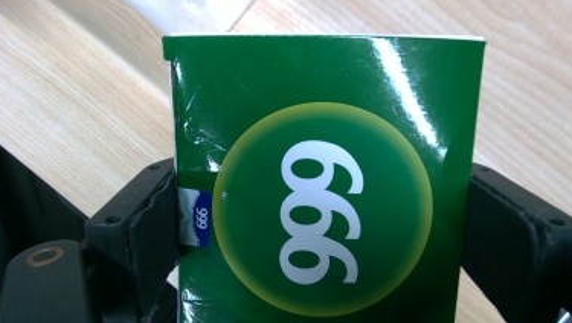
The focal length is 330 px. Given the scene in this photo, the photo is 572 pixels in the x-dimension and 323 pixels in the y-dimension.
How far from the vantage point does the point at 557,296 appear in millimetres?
65

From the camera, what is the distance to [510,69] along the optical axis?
204mm

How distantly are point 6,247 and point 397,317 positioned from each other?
11.85 inches

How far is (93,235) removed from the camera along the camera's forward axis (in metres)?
0.062

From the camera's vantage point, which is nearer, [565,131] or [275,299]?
[275,299]

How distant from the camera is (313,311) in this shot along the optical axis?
0.087 meters

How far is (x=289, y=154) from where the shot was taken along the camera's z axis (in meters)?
0.080

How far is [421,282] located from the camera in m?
0.085

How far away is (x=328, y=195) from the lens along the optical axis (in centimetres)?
8.2

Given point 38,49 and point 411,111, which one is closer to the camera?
point 411,111

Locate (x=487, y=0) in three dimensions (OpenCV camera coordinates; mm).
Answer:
(125, -100, 202)

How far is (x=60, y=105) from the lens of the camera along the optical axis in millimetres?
208

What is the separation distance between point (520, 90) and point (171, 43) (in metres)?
0.216

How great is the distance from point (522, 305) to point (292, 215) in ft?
0.168

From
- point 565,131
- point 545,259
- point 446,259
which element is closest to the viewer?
point 545,259

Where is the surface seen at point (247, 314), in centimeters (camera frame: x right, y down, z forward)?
(-1.0, 4.0, 8.8)

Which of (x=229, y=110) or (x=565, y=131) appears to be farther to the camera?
(x=565, y=131)

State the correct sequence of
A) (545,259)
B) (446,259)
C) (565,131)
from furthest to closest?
1. (565,131)
2. (446,259)
3. (545,259)

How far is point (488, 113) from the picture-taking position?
20.6cm

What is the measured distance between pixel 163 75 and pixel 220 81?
0.147 metres

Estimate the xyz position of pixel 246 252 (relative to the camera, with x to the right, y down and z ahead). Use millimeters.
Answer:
(-10, 23, 85)

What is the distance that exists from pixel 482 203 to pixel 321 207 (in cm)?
3.7
